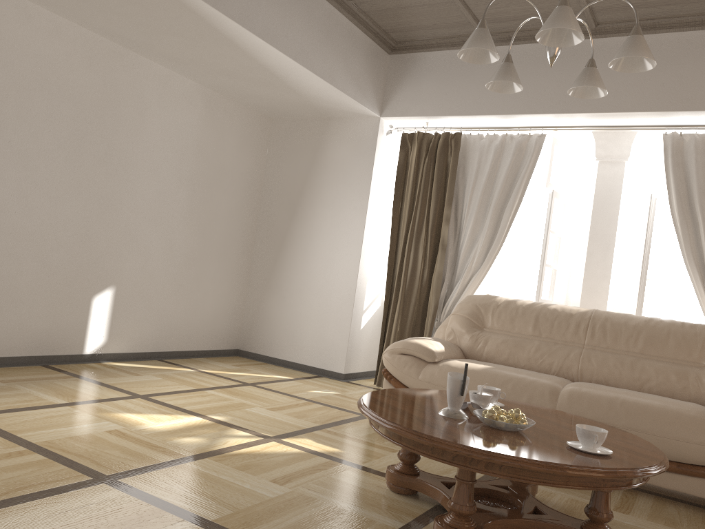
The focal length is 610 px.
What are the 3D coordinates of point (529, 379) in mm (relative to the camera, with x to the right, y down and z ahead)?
(967, 629, 3331)

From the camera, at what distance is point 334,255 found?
5.40 m

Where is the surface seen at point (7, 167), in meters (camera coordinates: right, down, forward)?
(-2.15, -0.60, 3.81)

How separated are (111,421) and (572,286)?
3921 millimetres

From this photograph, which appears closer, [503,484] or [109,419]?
[503,484]

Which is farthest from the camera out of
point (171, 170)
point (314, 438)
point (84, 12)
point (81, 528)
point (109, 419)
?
point (171, 170)

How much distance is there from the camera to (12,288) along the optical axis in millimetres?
3916

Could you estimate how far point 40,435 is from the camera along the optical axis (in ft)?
8.68

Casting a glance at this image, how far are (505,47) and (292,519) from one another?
3972 millimetres

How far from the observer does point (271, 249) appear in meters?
5.76

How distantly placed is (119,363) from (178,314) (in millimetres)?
713

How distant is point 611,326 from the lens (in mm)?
3699

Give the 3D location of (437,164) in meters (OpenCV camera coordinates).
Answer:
(0.71, -0.83, 5.10)

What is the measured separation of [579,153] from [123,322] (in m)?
4.09

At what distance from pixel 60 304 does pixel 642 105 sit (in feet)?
14.0

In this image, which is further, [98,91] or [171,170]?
[171,170]

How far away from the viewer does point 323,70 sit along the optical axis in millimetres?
4511

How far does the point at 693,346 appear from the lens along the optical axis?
3456 mm

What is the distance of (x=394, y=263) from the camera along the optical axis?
527cm

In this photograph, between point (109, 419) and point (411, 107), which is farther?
point (411, 107)

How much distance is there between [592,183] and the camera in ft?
17.1

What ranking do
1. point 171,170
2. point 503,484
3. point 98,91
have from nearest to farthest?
point 503,484 → point 98,91 → point 171,170

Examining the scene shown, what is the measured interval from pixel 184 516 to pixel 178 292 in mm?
3289
